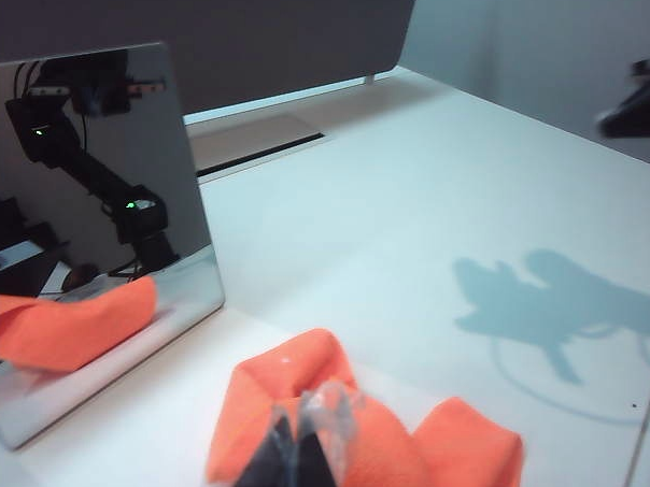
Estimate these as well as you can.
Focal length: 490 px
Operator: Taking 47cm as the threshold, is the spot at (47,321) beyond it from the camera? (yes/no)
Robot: No.
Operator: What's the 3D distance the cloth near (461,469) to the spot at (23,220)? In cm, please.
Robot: Roughly 33.1cm.
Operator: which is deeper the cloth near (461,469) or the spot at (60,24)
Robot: The spot at (60,24).
